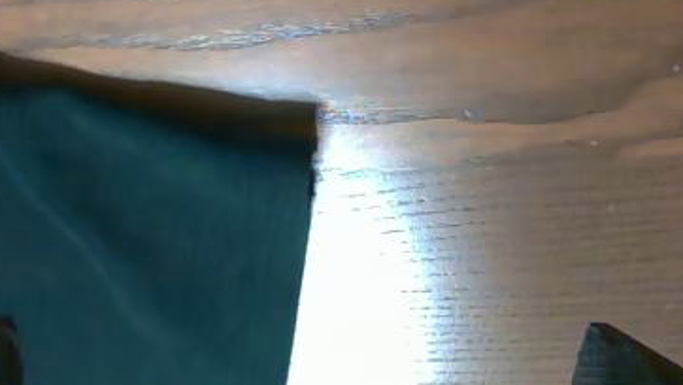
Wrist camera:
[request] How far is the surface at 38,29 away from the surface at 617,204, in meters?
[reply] 0.192 m
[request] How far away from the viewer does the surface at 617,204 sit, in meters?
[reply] 0.200 m
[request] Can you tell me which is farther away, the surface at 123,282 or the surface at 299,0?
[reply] the surface at 123,282
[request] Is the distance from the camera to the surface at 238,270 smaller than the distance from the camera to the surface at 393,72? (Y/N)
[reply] N
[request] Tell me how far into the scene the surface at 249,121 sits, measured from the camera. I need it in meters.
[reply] 0.194 m
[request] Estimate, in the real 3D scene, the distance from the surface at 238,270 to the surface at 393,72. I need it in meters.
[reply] 0.089 m
